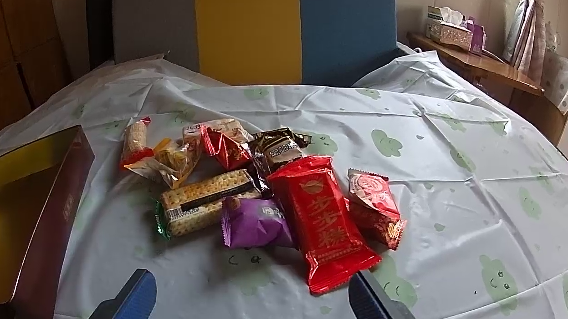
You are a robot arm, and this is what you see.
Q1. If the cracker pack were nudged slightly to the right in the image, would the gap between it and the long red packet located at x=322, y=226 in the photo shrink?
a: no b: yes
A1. b

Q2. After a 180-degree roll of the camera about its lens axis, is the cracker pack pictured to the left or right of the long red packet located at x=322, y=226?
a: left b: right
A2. b

